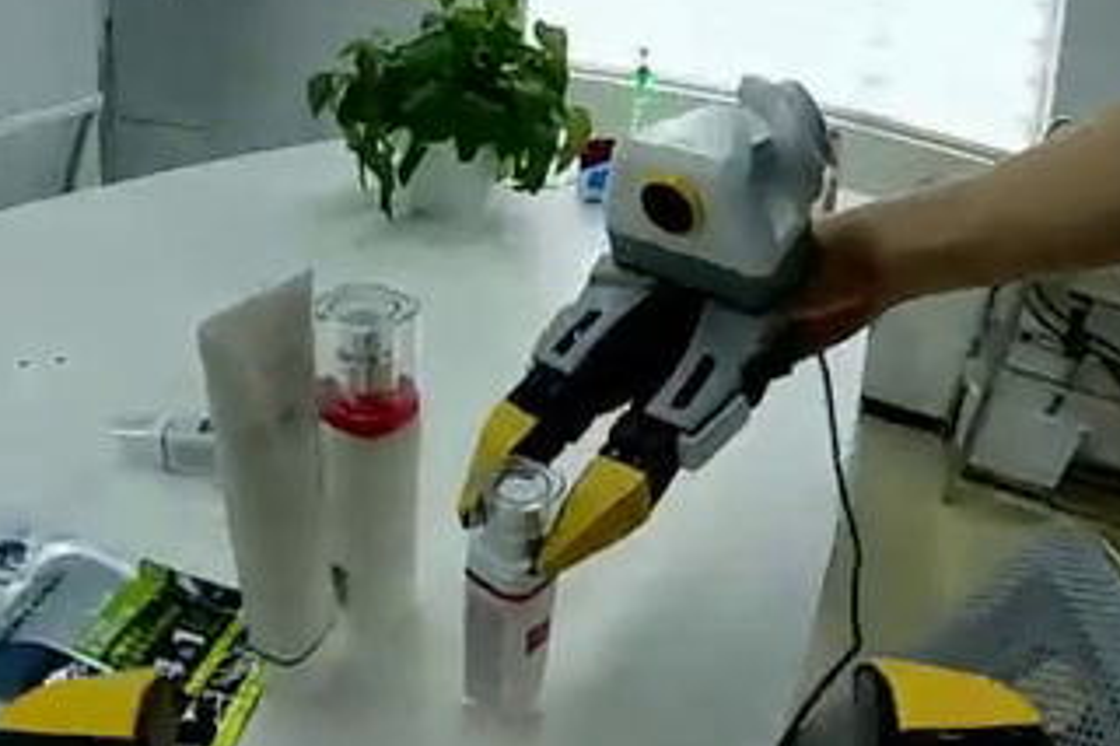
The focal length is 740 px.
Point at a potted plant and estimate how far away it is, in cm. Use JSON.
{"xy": [463, 96], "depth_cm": 90.5}
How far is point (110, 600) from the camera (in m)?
0.33
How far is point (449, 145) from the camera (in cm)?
97.9
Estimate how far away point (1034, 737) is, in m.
0.07
